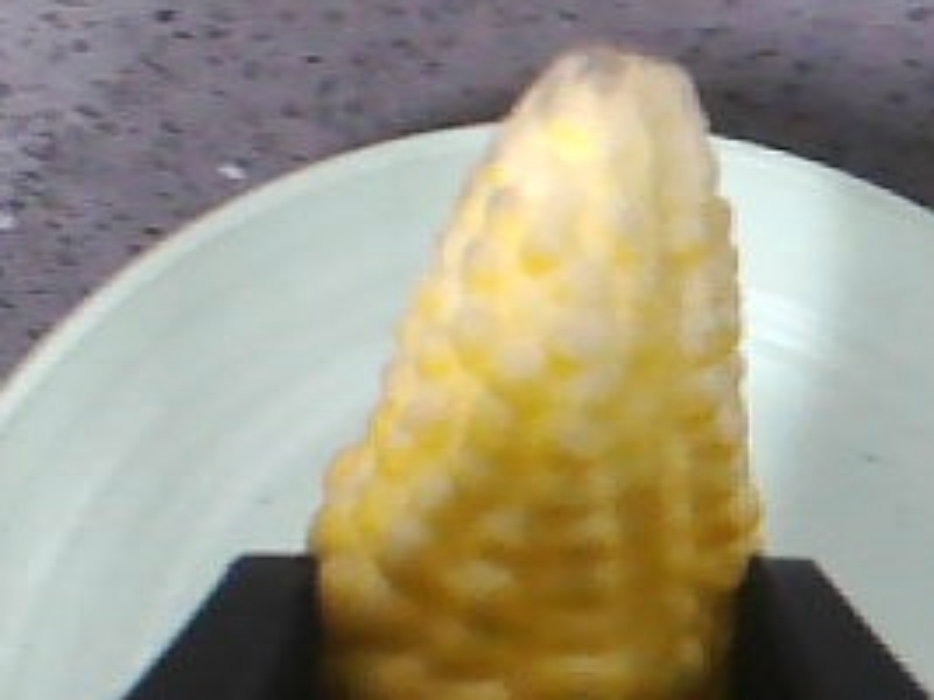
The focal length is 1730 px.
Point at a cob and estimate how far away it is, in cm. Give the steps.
Pixel: (536, 533)
Edges: (323, 598), (729, 598)
Size in pixels = 729 - 323 = 406 px
True size ~ 2.5 cm
Depth = focal length * true size / size in pixels = 1730 * 2.5 / 406 = 10.7 cm
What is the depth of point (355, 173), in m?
0.231
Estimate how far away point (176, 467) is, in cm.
23.4
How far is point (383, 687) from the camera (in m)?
0.104
